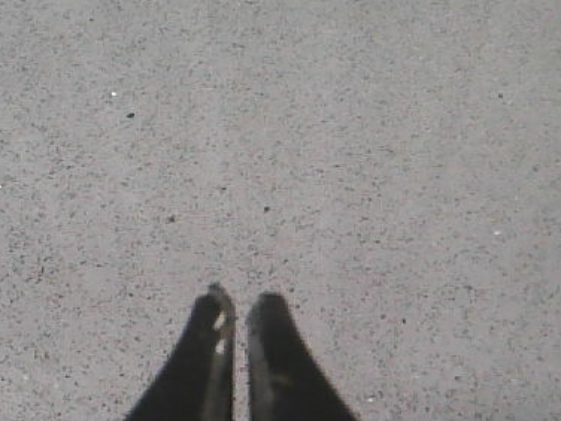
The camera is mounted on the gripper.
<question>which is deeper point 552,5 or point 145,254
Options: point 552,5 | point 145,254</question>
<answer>point 552,5</answer>
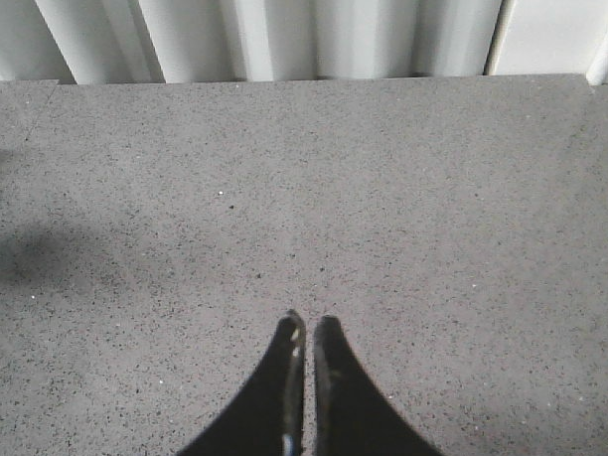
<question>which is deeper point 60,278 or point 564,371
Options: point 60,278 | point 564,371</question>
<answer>point 60,278</answer>
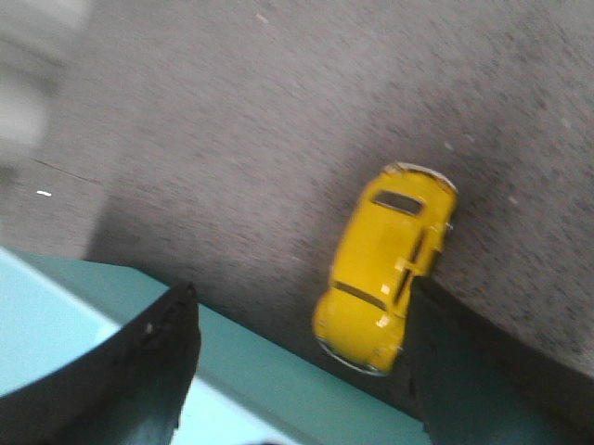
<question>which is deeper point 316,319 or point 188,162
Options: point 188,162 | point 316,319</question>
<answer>point 188,162</answer>
